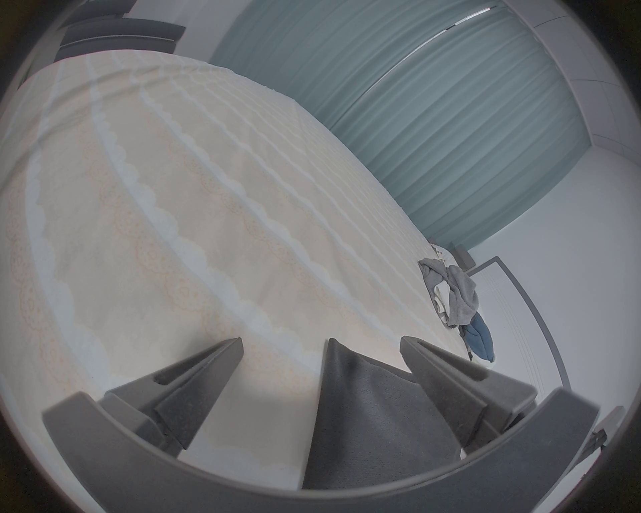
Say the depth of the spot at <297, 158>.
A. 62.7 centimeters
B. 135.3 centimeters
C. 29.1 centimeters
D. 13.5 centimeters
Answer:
C. 29.1 centimeters
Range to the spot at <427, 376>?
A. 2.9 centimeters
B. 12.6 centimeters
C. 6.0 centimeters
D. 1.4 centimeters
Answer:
C. 6.0 centimeters
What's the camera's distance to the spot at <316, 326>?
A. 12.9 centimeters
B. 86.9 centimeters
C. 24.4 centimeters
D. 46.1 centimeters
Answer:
A. 12.9 centimeters
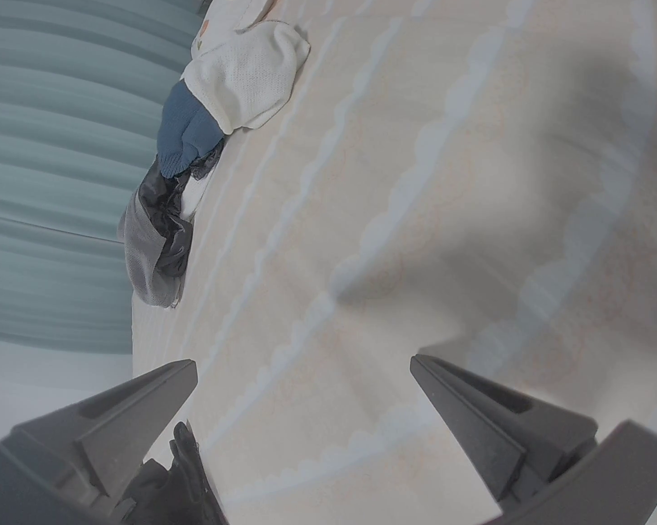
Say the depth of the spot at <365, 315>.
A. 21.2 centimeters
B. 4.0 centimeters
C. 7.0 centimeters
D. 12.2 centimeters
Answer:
D. 12.2 centimeters
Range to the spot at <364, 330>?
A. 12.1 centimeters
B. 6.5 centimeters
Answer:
A. 12.1 centimeters
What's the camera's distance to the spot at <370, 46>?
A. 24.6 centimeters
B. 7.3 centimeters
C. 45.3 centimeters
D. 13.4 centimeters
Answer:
D. 13.4 centimeters
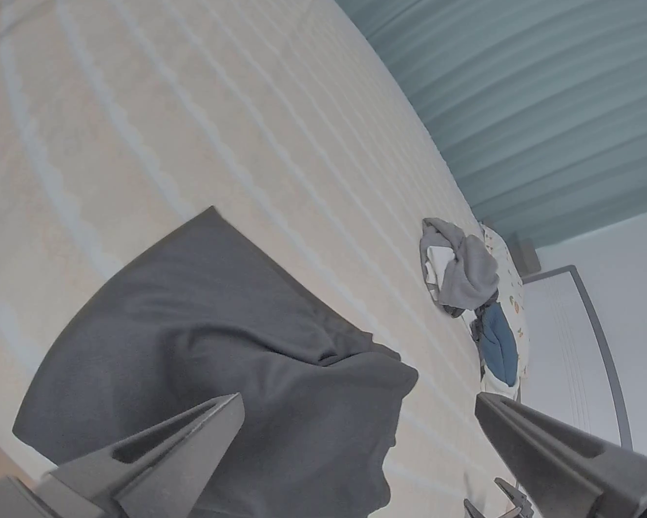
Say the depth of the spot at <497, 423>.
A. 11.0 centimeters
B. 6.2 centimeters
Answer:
B. 6.2 centimeters
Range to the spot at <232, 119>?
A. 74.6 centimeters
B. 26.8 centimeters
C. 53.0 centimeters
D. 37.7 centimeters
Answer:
B. 26.8 centimeters
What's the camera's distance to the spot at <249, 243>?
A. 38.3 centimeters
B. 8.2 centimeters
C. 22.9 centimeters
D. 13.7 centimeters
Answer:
C. 22.9 centimeters
